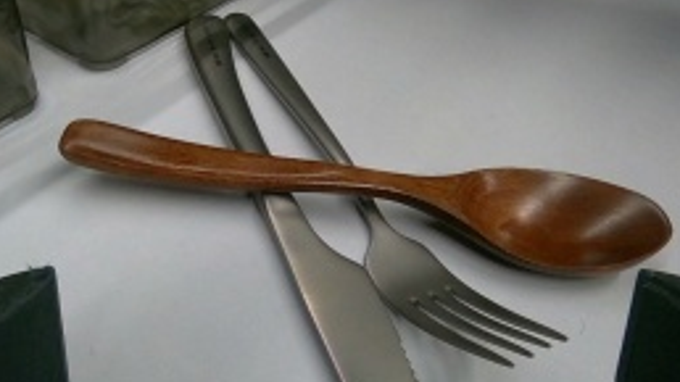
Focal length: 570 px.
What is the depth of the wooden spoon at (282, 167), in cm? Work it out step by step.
Real size: about 18.0 cm
Endpoints: (69, 125), (664, 244)
Apparent size = sqrt((664 - 69)^2 + (244 - 125)^2) = 607 px
Depth = focal length * real size / apparent size = 570 * 18.0 / 607 = 16.9 cm
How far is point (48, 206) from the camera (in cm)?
17.4
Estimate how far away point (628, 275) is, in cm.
18.0
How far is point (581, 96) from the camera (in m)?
0.244
